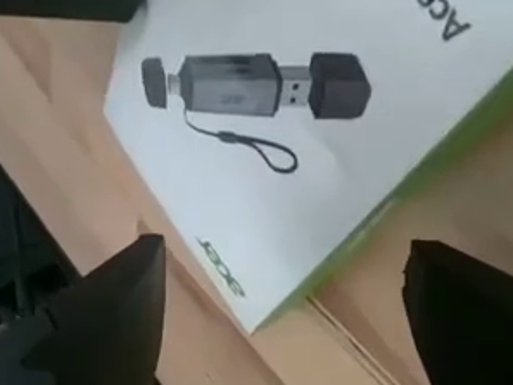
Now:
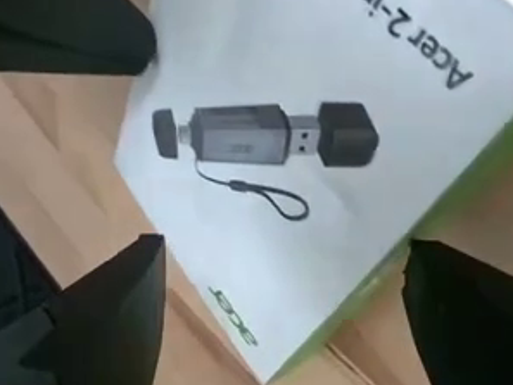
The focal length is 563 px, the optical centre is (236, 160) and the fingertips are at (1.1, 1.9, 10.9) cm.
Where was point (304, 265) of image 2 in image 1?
[292, 217]
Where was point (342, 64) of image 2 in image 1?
[336, 14]
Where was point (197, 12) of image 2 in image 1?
out of view
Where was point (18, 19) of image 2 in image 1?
out of view
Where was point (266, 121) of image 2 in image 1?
[257, 71]
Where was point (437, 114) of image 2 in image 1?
[432, 67]
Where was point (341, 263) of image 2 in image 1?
[327, 215]
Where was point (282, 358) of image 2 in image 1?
[266, 311]
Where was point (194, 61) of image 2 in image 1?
[184, 7]
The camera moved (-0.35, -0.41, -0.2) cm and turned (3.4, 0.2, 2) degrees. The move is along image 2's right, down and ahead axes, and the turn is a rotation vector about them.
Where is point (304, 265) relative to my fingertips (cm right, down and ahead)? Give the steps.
Match in image 1: (292, 217)
Lens distortion: small
Without the rotation = (292, 217) rotated by (-3.4, -0.2, -2) degrees = (293, 249)
Shift in y = 249 - 265 = -16 px
Pixels from centre = 249 - 160 = 89 px
Depth = (focal length * move down - pixels from centre * move ahead) / shift = (563 * (-0.41) - 89 * (-0.2)) / (-16) = (-230.83 - (-17.8)) / (-16) = -213.03 / (-16) = 13.3 cm
Right of the camera = (x - centre x) * depth / focal length = (304 - 236) * 13.3 / 563 = 1.6 cm
Down from the camera = (y - centre y) * depth / focal length = (265 - 160) * 13.3 / 563 = 2.5 cm
From the fingertips = (right, down, depth) - fingertips = (1.6, 2.5, 13.3) - (1.1, 1.9, 10.9) = (0.5, 0.6, 2.4) cm
Between the fingers? no
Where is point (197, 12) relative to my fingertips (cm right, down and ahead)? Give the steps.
Match in image 1: out of view, so can't triangulate
Depth: about 12.9 cm
Right of the camera = (x - centre x) * depth / focal length = (197 - 236) * 12.9 / 563 = -0.9 cm
Down from the camera = (y - centre y) * depth / focal length = (12 - 160) * 12.9 / 563 = -3.4 cm
From the fingertips = (right, down, depth) - fingertips = (-0.9, -3.4, 12.9) - (1.1, 1.9, 10.9) = (-2.0, -5.3, 2.0) cm
Between the fingers? no
